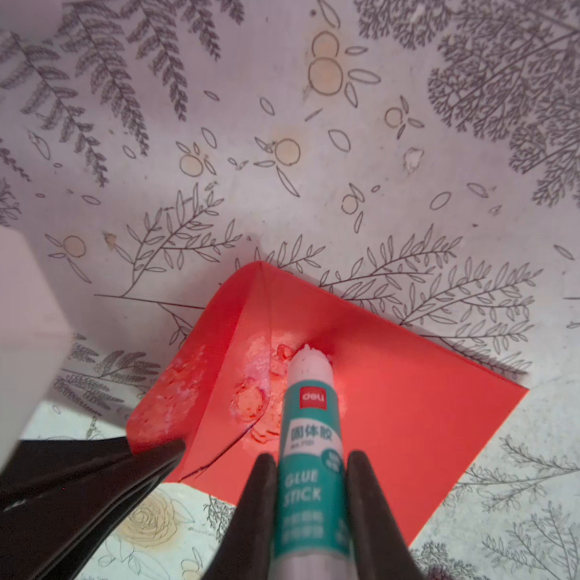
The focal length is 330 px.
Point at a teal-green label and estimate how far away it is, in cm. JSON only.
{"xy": [313, 503], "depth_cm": 7.3}
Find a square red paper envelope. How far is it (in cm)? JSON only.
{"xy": [427, 405], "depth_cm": 13.6}
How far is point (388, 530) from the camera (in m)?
0.065
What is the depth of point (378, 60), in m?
0.100
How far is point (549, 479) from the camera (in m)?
0.138
